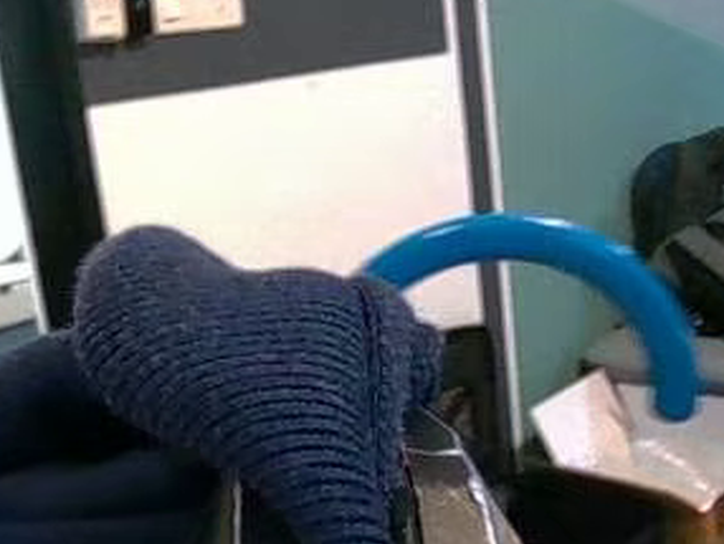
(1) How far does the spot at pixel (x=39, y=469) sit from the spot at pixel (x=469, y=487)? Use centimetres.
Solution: around 5.6 cm
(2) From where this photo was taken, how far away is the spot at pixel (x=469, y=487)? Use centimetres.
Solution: around 8.5 cm
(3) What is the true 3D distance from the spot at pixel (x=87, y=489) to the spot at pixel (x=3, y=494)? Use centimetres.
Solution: around 1.1 cm
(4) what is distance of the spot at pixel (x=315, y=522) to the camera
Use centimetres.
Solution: around 7.6 cm
